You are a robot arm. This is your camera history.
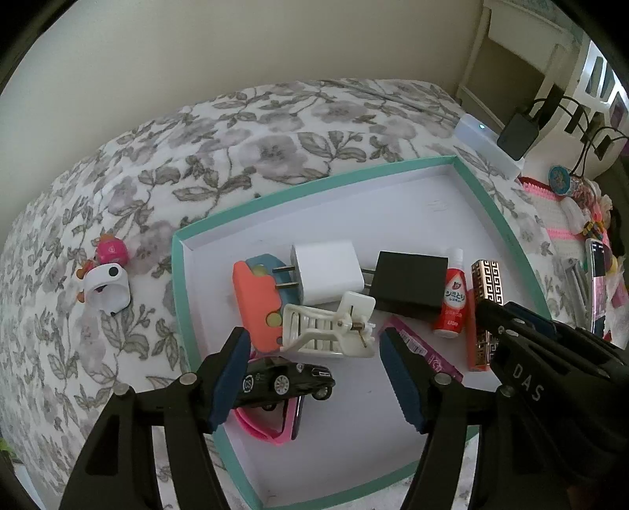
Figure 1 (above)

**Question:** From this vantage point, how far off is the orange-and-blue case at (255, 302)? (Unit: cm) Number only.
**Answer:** 16

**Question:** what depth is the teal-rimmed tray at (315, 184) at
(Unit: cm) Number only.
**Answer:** 19

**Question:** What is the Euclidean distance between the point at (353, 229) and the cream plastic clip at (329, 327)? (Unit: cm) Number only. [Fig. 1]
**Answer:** 10

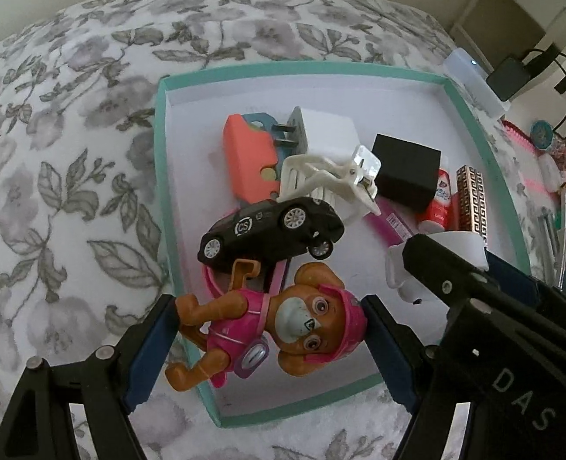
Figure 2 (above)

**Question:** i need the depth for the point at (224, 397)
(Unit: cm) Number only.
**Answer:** 14

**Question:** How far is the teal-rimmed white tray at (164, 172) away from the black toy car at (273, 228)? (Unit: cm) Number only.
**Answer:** 8

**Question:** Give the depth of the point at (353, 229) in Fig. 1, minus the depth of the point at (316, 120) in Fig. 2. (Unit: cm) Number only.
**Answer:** 4

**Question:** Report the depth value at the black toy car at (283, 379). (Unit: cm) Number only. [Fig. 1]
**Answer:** 11

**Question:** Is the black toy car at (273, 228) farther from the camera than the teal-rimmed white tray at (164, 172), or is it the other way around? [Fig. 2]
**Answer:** teal-rimmed white tray

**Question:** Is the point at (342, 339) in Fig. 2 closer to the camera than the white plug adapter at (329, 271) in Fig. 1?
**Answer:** yes

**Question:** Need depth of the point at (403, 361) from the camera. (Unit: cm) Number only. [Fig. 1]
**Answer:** 9

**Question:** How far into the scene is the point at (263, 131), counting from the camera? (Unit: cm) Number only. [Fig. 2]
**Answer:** 17

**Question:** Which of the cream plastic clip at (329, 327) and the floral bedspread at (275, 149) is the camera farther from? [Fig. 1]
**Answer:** floral bedspread

